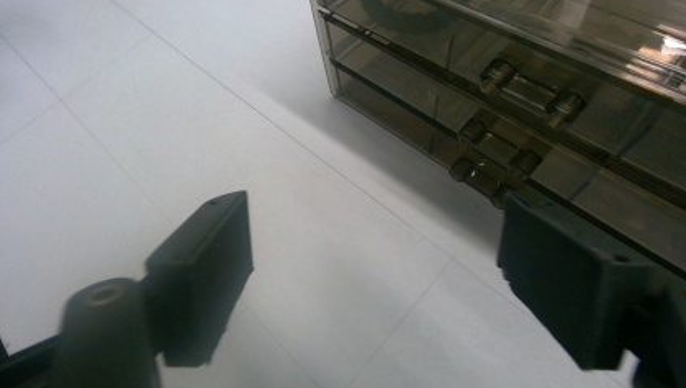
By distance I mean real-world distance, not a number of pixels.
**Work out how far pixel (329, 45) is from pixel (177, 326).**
The distance of pixel (329, 45) from pixel (177, 326) is about 174 millimeters.

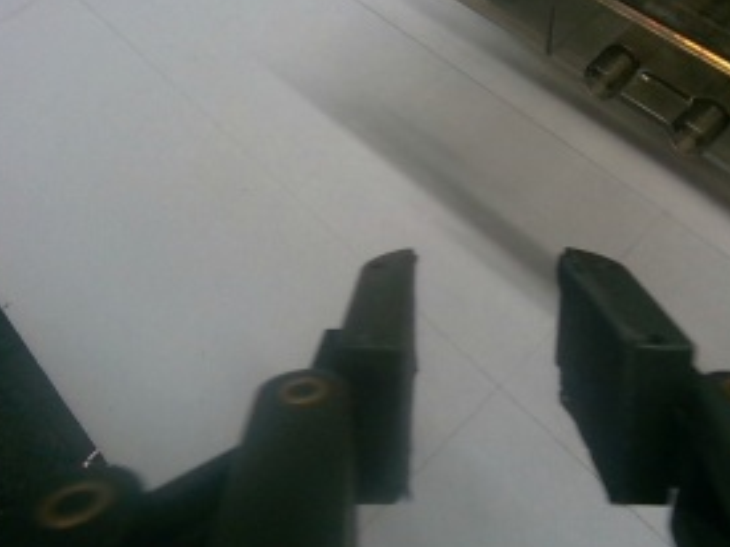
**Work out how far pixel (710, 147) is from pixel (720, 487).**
The distance of pixel (710, 147) from pixel (720, 487) is about 95 millimeters.

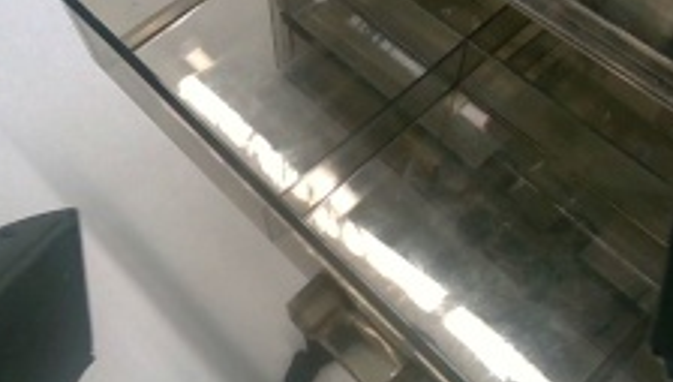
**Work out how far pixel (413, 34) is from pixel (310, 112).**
The distance of pixel (413, 34) from pixel (310, 112) is about 78 millimeters.

